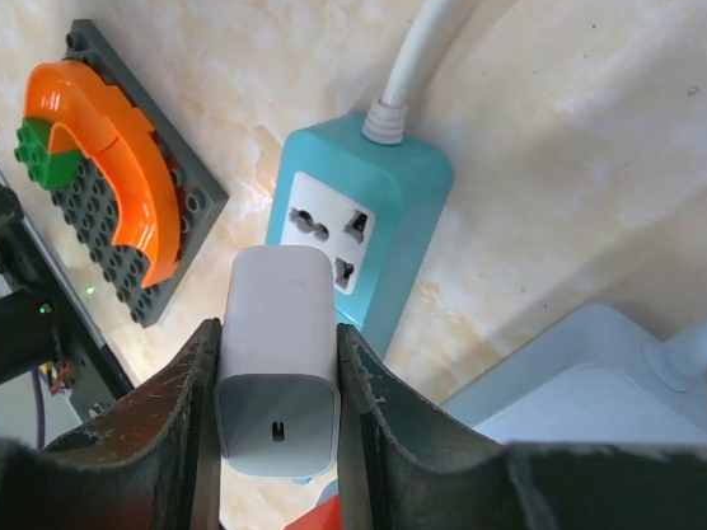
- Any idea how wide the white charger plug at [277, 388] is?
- about 2.5 cm
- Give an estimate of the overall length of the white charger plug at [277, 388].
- about 5.5 cm
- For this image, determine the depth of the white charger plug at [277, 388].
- about 11.3 cm
